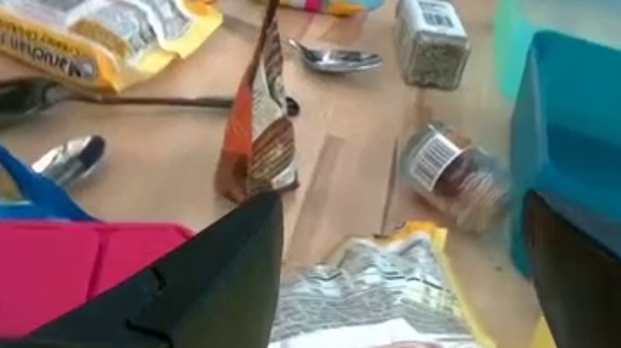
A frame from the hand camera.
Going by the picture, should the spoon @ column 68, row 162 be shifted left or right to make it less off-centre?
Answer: Right
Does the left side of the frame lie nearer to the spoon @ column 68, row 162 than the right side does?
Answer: Yes
